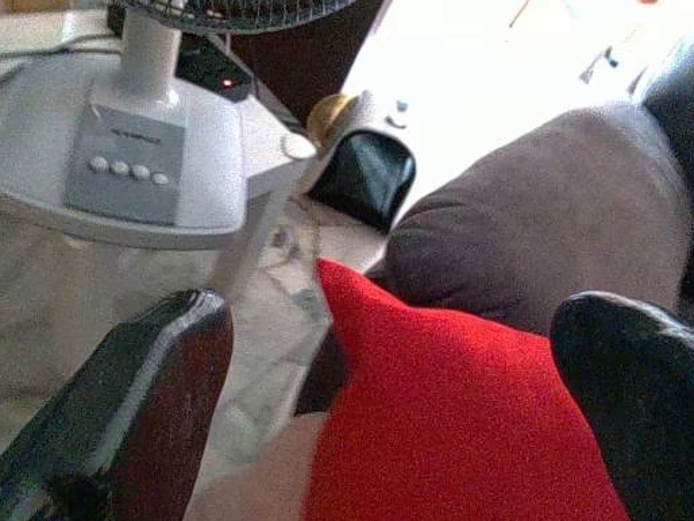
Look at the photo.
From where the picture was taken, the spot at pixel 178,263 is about 92.9 centimeters away.
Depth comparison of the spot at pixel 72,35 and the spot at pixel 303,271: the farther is the spot at pixel 303,271.
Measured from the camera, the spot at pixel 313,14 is 39.5 centimeters away.
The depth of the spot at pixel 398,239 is 39.7 centimeters.
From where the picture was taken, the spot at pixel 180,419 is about 7.7 centimeters away.
